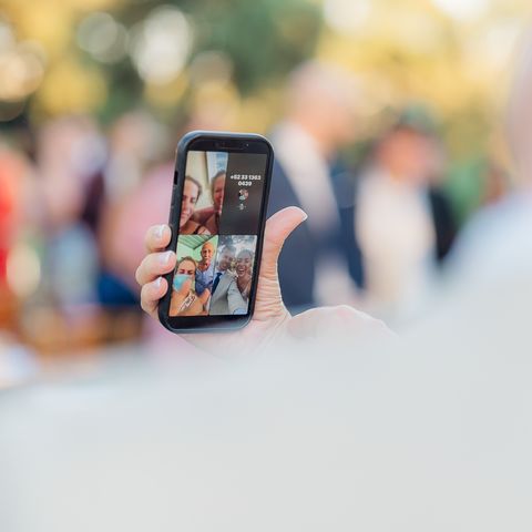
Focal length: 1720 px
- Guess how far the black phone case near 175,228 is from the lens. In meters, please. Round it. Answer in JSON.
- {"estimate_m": 1.30}
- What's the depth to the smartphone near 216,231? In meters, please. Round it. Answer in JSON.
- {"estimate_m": 1.33}
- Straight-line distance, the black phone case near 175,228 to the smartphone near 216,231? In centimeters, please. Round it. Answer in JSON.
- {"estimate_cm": 4}
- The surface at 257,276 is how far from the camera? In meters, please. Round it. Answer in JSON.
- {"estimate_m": 1.32}
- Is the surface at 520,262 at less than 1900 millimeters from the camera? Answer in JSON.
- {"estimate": true}
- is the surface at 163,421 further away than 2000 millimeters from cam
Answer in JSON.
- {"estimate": false}
